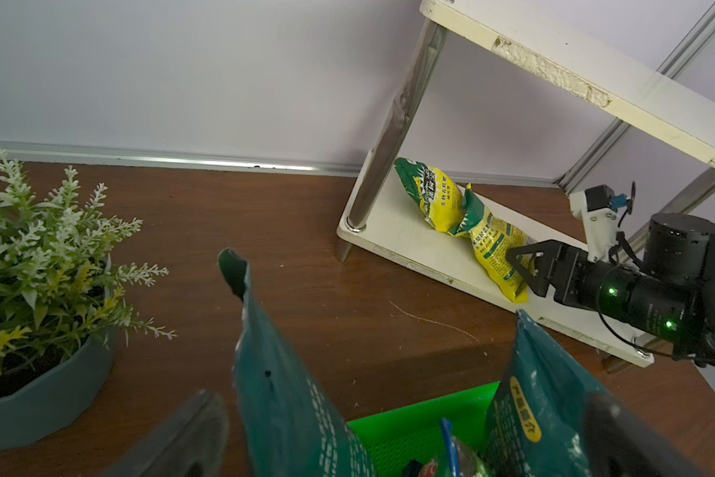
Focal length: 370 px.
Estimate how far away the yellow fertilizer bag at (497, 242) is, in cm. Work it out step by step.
Actual size ~ 7.0 cm
Edges: (480, 262), (512, 225)
Size in pixels = sqrt((512 - 480)**2 + (262 - 225)**2) = 49 px
Distance from the camera = focal length * actual size / size in pixels = 370 * 7.0 / 49 = 52.9 cm
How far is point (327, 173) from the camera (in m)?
0.639
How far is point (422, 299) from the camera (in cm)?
53.4
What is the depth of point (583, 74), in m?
0.346
